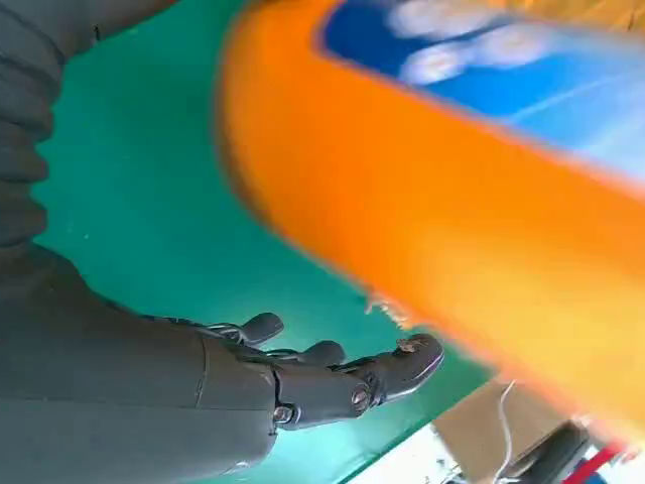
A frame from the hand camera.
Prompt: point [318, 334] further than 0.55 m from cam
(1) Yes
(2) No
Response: 2

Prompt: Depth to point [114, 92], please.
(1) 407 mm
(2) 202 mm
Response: 2

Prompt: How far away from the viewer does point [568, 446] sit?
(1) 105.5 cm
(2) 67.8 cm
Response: 2

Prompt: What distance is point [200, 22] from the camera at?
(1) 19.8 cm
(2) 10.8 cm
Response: 1

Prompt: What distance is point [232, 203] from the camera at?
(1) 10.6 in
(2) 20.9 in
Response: 1

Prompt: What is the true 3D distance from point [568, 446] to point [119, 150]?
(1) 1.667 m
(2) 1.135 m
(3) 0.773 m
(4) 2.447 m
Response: 3

